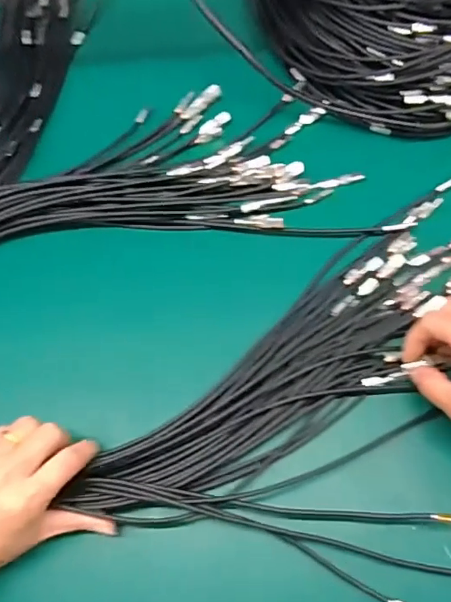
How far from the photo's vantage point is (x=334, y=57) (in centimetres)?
48.9

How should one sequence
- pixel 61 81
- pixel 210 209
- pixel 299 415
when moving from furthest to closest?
pixel 61 81, pixel 210 209, pixel 299 415

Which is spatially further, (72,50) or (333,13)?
(72,50)

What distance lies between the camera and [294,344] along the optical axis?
0.388m

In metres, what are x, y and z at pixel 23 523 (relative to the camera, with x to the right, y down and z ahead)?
(-0.132, 0.147, 0.309)

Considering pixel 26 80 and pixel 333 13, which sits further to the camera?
pixel 26 80

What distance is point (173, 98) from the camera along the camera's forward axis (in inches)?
20.61

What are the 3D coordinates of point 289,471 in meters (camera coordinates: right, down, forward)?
(0.049, 0.131, 0.361)

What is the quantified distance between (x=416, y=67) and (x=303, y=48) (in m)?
0.111

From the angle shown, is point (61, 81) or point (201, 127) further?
point (61, 81)

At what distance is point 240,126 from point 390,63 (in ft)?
0.460

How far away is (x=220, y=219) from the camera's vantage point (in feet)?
1.469

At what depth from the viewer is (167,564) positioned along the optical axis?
379mm

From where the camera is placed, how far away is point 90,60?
557 mm

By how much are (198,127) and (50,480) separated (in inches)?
13.60

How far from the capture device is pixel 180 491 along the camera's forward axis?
0.341 metres

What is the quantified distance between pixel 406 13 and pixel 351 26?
48 mm

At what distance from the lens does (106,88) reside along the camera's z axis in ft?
1.762

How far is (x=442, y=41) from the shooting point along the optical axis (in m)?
0.437

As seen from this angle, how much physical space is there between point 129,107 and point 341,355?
0.330 m

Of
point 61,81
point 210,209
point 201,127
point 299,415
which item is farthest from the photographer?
point 61,81

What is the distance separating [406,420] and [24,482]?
278 millimetres

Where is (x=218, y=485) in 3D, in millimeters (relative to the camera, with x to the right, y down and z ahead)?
(-5, 139, 353)
